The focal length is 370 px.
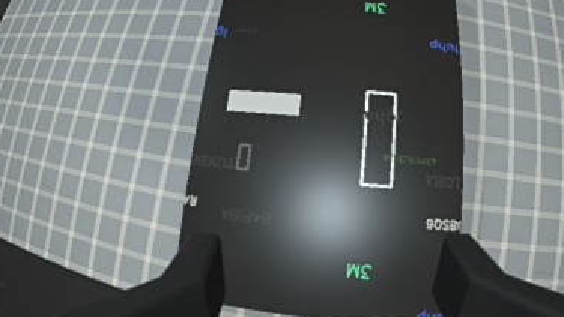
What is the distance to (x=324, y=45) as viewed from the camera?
7.09 inches

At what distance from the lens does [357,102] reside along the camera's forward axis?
0.172 meters

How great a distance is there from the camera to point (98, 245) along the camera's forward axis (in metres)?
0.199

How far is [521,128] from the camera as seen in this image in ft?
0.594

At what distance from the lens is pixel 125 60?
0.726 feet

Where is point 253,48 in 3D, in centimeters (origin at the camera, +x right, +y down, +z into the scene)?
(-1.5, -5.6, 18.5)

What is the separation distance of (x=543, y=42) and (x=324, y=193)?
0.563 feet

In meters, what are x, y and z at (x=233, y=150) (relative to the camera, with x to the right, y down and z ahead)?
(-0.023, -0.003, 0.175)

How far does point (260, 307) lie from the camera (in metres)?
0.160

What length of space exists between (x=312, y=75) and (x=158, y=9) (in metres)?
0.123

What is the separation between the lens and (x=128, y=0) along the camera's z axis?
232 mm

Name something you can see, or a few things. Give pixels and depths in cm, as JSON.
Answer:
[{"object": "book", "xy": [331, 138], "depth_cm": 17.1}]

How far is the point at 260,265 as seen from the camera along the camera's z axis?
16.3cm
